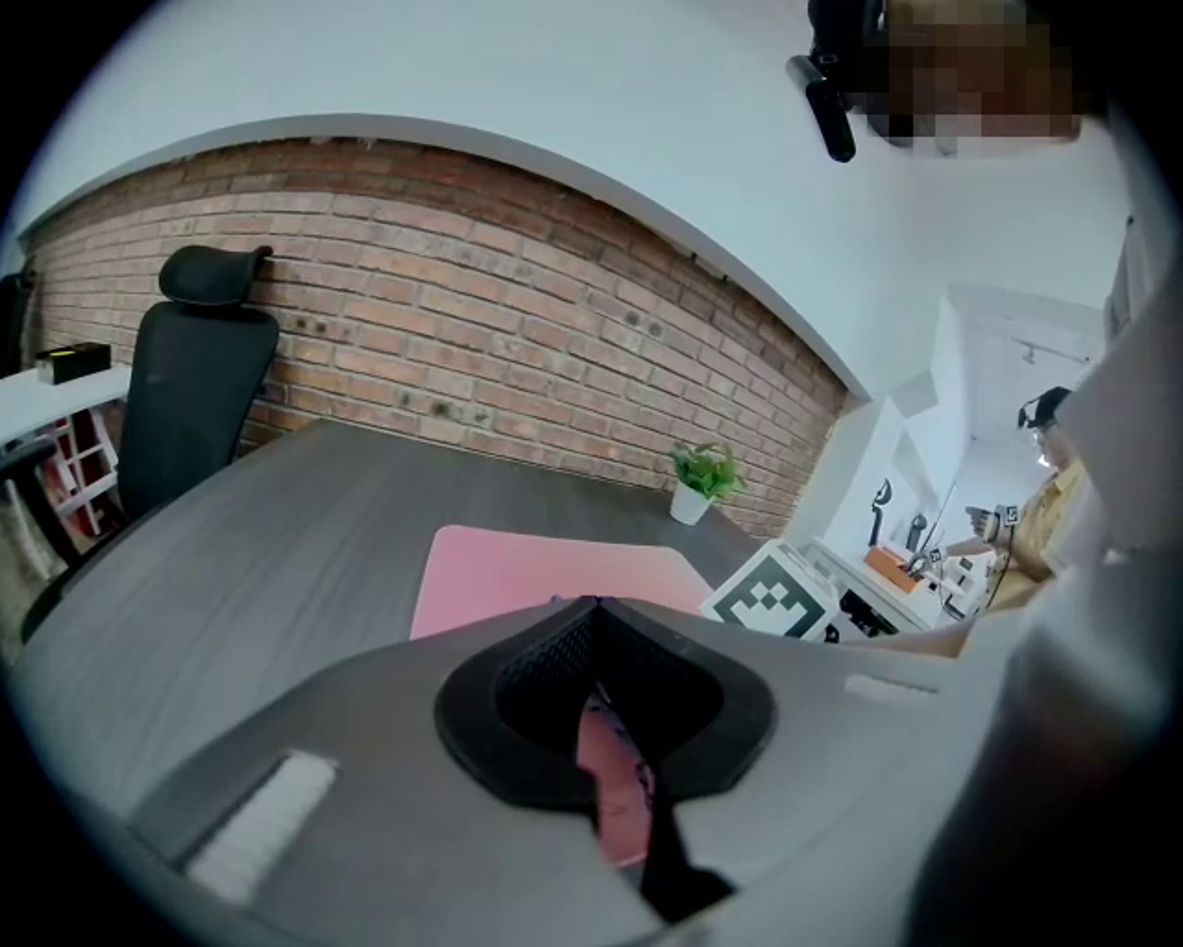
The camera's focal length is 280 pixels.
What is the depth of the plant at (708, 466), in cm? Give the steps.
Actual size: about 15.5 cm
Opposite edges: (678, 479), (733, 456)
Size in the image = sqrt((733 - 678)^2 + (479 - 456)^2) = 60 px
Distance from the camera = focal length * actual size / size in the image = 280 * 15.5 / 60 = 72.3 cm
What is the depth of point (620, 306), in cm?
64.8
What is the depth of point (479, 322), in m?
0.574
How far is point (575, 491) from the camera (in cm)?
67.0
